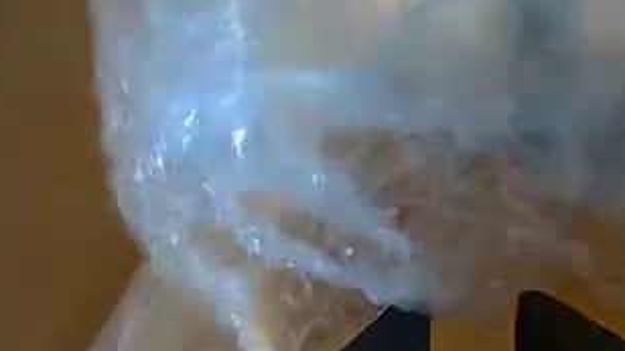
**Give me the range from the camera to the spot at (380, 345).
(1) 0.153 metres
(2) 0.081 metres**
2

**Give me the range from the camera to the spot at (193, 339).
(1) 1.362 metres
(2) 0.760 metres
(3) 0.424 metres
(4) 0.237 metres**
4

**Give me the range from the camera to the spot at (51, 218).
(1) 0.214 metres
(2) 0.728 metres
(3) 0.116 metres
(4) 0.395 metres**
1

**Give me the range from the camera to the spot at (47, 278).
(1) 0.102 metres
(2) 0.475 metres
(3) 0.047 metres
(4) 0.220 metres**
4

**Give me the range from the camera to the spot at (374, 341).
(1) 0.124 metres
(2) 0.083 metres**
2

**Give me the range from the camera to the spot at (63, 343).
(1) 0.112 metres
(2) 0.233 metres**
2

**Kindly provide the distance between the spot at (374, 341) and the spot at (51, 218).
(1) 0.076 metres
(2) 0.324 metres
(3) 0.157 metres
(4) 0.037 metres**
3

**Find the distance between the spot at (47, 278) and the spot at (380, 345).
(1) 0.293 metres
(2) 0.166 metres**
2

